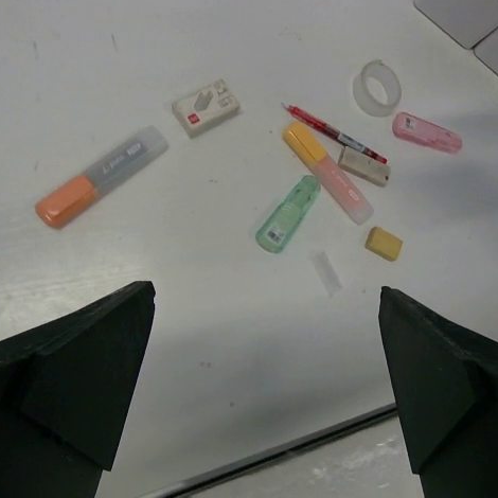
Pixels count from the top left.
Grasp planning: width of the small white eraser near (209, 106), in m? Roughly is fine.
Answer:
Something like 0.03 metres.
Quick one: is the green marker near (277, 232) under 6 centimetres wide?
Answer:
yes
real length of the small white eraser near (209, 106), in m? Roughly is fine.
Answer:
0.06 metres or so.
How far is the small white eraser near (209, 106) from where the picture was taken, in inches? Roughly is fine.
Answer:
Somewhere near 15 inches.
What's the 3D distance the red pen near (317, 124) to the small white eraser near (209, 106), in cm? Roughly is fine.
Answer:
Estimated: 11 centimetres.
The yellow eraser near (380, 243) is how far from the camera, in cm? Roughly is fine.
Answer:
The yellow eraser near (380, 243) sits about 41 centimetres away.
